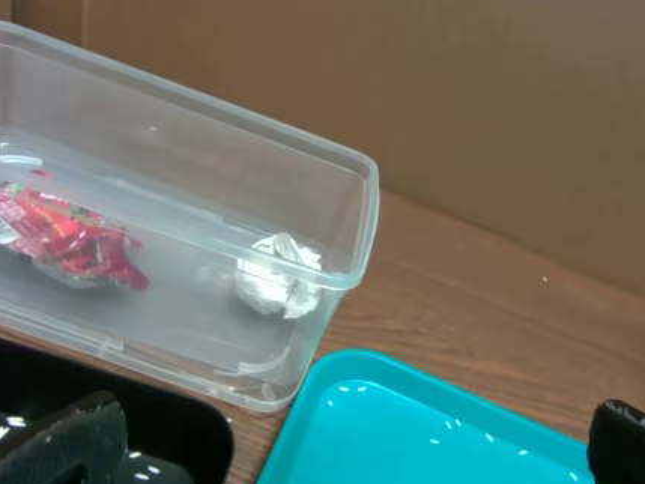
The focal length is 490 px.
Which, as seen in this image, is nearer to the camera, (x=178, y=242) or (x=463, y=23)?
(x=178, y=242)

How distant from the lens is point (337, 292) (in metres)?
0.243

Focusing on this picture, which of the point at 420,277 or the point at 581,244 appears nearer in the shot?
the point at 420,277

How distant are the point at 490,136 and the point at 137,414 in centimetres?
48.4

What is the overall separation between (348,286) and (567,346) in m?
0.317

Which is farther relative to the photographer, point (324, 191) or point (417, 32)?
point (417, 32)

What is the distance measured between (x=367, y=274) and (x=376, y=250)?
4.5 centimetres

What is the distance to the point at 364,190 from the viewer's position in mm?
375

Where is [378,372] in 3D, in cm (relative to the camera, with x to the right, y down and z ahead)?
(3.9, 9.0, 33.6)

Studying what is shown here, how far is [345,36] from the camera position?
0.564 m

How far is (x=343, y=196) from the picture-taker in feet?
1.325

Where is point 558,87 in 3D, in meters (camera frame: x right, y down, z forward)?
(0.263, -0.172, 0.525)

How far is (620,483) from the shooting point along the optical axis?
81 millimetres

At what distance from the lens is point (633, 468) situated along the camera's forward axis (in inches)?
3.03

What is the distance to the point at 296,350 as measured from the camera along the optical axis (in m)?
0.269

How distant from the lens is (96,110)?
0.406m

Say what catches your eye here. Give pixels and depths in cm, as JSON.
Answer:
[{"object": "wrapper", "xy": [59, 236], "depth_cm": 25.9}, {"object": "tissue", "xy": [280, 271], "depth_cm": 24.0}]

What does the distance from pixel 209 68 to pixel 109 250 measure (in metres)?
0.431
